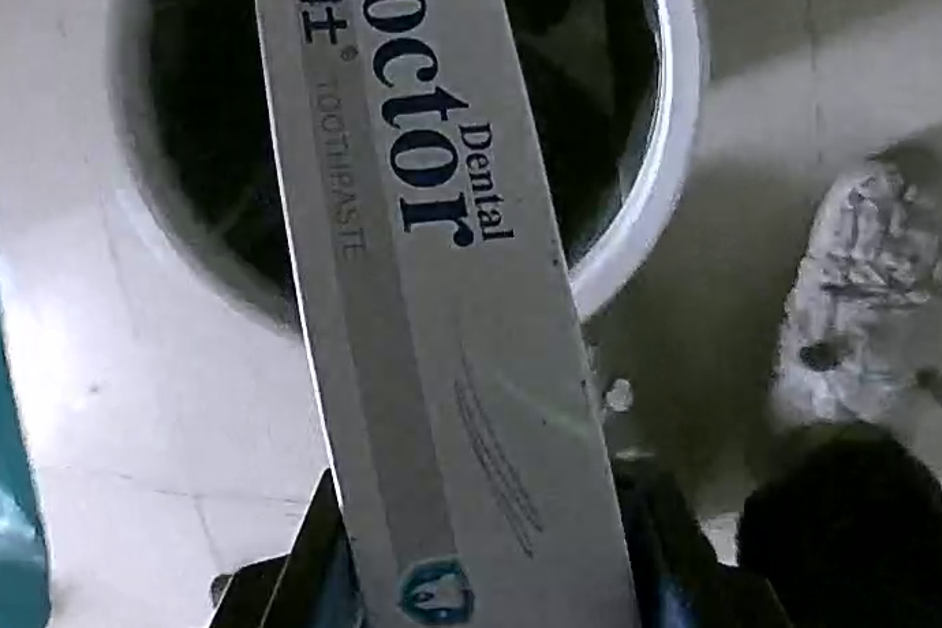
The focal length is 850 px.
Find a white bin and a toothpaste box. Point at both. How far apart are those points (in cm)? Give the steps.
White bin: pixel (675, 8), depth ≈ 25.9 cm
Toothpaste box: pixel (449, 339), depth ≈ 10.5 cm
Offset in the image plane ≈ 11.4 cm
Depth offset = 25.9 − 10.5 = 15.4 cm
Total distance = √(offset in the image plane² + depth offset²) = √(11.4² + 15.4²) = 19.2 cm
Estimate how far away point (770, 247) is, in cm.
54.8
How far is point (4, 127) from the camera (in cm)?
70.5
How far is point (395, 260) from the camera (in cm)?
10.6
